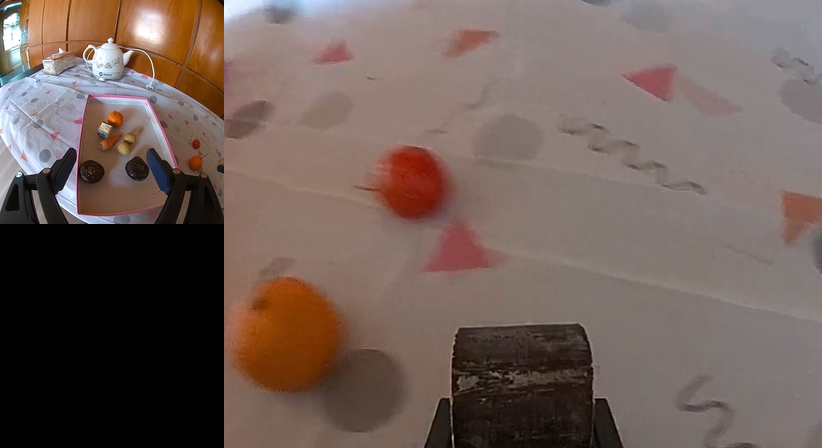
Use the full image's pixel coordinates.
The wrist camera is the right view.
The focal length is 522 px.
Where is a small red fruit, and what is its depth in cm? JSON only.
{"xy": [413, 182], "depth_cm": 19.7}
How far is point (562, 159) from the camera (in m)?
0.217
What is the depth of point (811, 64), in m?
0.224
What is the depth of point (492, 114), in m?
0.235
